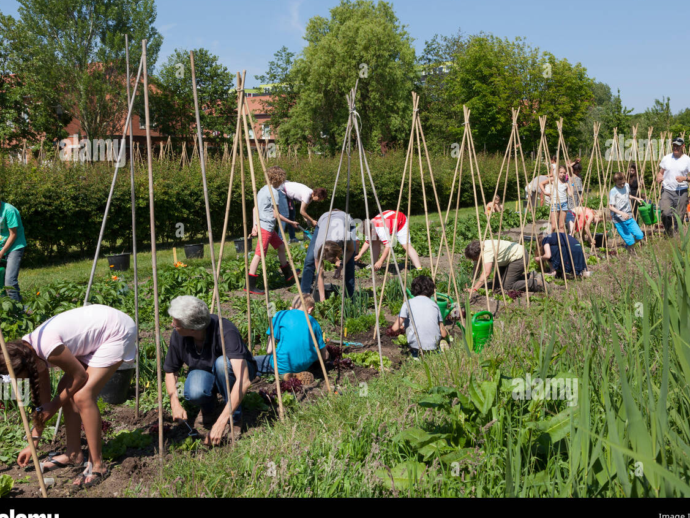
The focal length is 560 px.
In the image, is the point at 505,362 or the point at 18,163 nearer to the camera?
the point at 505,362

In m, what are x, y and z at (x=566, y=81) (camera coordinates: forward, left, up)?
(28.95, -11.61, 9.30)

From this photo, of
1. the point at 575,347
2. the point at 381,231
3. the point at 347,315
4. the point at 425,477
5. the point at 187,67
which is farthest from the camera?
the point at 187,67

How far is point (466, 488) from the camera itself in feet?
7.06

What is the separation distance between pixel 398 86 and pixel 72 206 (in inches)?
947

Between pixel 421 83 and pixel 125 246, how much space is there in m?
31.3

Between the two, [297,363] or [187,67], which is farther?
[187,67]

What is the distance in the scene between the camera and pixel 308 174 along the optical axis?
1359cm

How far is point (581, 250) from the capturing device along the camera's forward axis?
6.99 metres

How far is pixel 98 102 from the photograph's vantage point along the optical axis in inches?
1031

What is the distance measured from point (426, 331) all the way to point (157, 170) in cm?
883

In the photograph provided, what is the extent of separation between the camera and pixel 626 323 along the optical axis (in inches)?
113

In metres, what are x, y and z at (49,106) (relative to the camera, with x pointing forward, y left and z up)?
(25.24, 13.06, 6.71)

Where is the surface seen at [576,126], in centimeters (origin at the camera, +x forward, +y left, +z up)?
(3130, -1312, 749)

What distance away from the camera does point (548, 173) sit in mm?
6909

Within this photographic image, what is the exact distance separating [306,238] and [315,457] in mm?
7547

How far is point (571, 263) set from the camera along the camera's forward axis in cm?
685

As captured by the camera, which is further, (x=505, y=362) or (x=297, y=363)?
(x=297, y=363)

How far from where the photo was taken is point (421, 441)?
2365mm

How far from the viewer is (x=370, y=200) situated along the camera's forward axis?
51.5 ft

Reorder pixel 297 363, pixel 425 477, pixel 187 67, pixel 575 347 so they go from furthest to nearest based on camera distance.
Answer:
pixel 187 67
pixel 297 363
pixel 575 347
pixel 425 477

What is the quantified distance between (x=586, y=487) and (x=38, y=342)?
2524 mm

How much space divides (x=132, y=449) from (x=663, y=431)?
279 centimetres
